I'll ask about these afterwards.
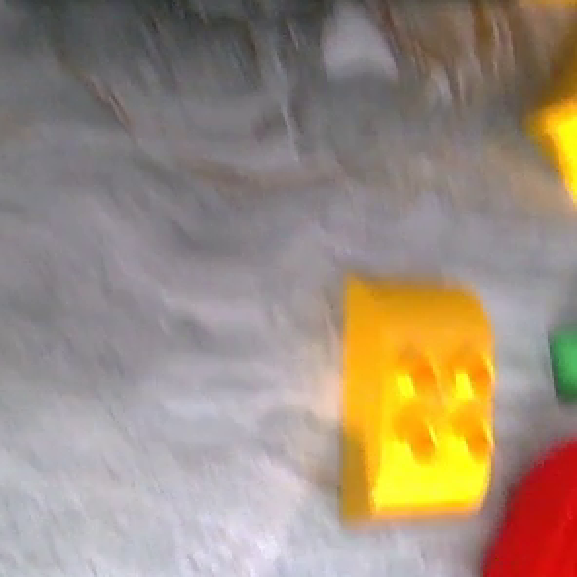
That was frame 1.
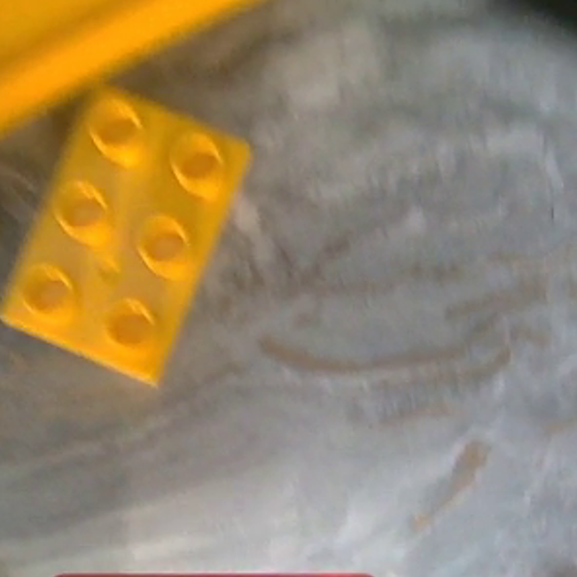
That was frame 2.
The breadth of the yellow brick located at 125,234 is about 3 centimetres.
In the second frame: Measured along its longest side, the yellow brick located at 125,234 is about 5 centimetres.
